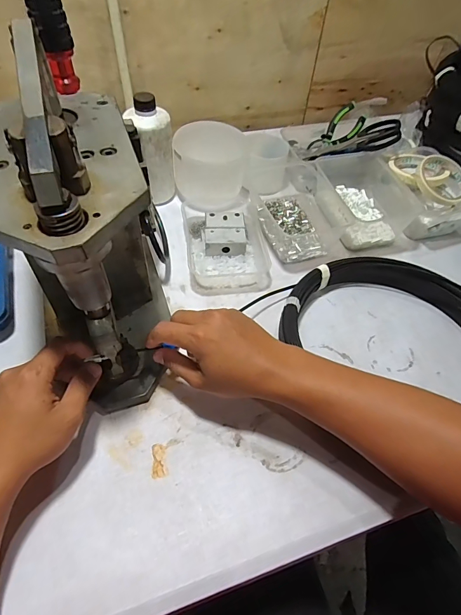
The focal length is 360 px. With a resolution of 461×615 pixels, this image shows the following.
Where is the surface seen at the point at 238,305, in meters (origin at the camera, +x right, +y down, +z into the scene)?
(0.011, -0.002, 0.511)

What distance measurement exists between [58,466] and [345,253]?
488 millimetres

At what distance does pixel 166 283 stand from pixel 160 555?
33.2 cm

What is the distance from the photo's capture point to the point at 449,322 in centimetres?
50.6

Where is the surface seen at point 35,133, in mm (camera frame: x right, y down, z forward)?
(-131, -117, 244)

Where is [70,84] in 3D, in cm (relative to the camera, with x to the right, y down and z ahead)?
(-17.6, -24.5, 39.9)

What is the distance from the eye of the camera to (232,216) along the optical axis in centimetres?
57.3

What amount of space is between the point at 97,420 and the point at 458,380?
0.431m

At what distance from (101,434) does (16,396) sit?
11.0 centimetres

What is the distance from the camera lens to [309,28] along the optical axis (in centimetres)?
80.6

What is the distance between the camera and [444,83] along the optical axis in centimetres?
67.5

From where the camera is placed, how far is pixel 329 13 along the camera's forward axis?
790 millimetres

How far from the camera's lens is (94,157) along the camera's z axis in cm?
32.2

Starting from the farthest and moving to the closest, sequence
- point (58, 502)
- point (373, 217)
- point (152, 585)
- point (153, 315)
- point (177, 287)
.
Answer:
point (373, 217), point (177, 287), point (153, 315), point (58, 502), point (152, 585)

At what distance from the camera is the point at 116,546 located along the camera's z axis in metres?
0.323

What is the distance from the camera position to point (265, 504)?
0.349 metres

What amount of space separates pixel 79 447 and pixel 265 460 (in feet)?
0.636

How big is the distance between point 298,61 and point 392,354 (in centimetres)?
74.4

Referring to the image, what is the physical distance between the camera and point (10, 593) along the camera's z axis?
0.297 meters

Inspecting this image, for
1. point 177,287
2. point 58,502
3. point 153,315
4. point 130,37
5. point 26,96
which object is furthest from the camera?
point 130,37

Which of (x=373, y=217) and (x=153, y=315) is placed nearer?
(x=153, y=315)

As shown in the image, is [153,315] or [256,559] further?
[153,315]
